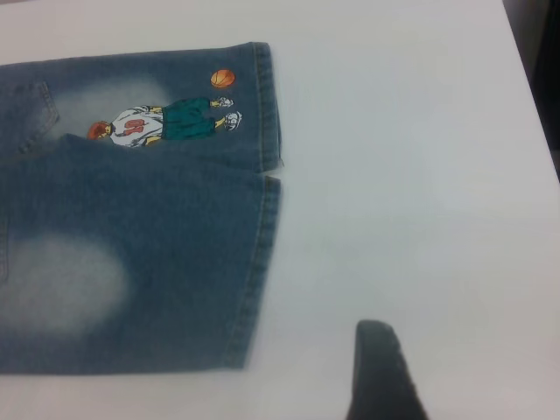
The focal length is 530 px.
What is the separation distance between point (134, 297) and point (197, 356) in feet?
0.27

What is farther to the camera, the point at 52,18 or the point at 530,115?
the point at 52,18

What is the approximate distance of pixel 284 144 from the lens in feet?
1.75

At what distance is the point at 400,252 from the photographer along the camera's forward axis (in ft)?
1.48

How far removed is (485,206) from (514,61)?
0.18 metres

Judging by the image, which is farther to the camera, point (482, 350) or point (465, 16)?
point (465, 16)

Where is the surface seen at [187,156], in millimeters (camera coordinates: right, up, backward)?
(-88, 59, -538)

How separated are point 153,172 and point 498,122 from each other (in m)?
0.34

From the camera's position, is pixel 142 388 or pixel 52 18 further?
pixel 52 18

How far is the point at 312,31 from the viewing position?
24.24 inches

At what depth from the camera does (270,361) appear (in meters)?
0.42

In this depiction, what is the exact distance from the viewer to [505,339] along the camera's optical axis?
40.1 centimetres

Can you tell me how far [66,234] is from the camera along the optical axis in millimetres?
508

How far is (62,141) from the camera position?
568mm

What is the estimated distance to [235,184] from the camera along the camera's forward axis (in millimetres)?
511

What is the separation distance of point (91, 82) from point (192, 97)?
0.13 meters

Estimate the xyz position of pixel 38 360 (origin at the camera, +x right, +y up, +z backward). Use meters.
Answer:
(-0.195, -0.121, -0.443)

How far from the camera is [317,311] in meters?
0.43

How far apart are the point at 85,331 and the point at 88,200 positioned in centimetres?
13.6

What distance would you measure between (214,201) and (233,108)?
4.77 inches

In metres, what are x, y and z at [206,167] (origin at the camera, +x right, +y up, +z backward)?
(-0.067, 0.047, -0.525)
